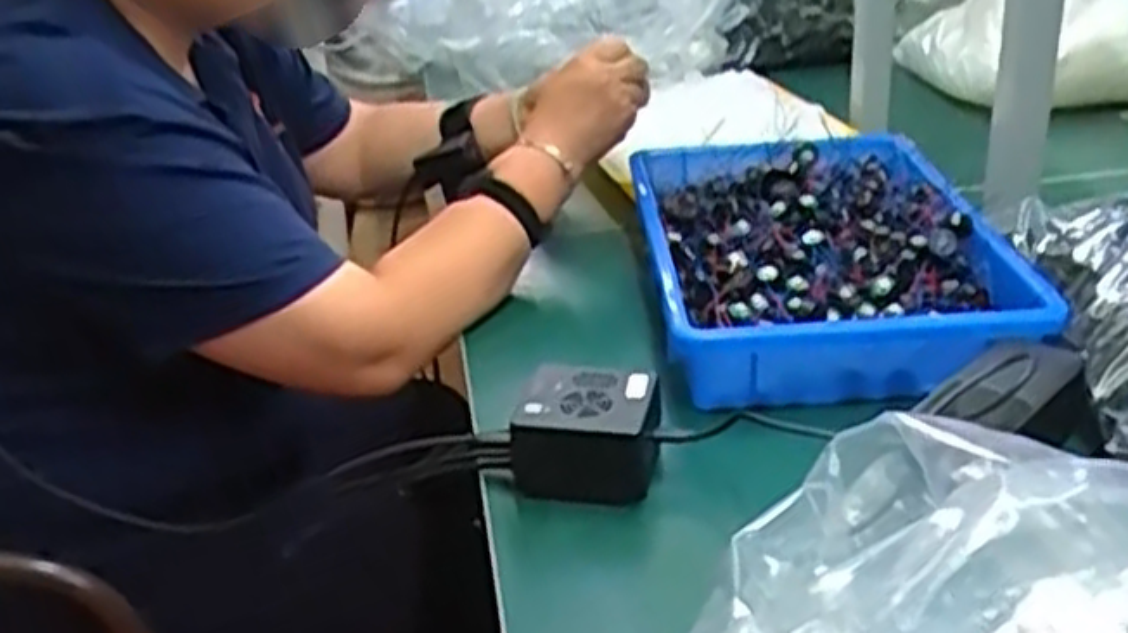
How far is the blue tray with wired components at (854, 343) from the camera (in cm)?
87.9
